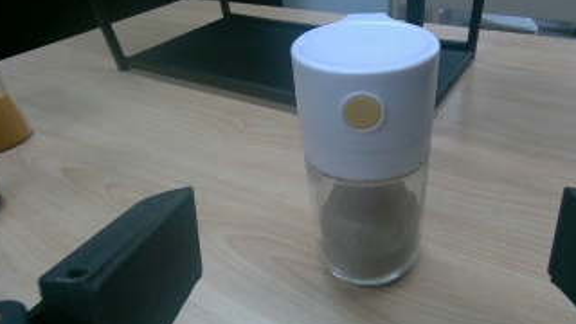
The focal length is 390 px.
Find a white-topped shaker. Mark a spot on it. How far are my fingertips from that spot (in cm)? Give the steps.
Where the fingertips would meet: pixel (370, 199), depth ~ 11.2 cm
White-topped shaker: pixel (368, 146), depth ~ 16.6 cm
Forward = object depth - fingertip depth = 16.6 - 11.2 = 5.4 cm
Right of the fingertips ~ 0.3 cm
Down from the fingertips ~ -1.9 cm
Total distance = sqrt(forward**2 + right**2 + down**2) = sqrt(5.4**2 + 0.3**2 + (-1.9)**2) = 5.7 cm
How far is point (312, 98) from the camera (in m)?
0.162
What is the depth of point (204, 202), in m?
0.307
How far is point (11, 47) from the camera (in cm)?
91.9
